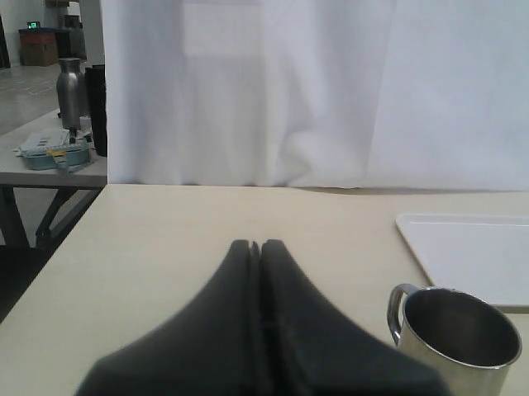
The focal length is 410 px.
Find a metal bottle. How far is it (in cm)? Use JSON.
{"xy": [70, 82], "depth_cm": 99.6}
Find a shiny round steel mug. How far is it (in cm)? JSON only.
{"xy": [450, 330], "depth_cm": 34.4}
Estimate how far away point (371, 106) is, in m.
0.647
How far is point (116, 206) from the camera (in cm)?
63.3
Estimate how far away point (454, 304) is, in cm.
34.1
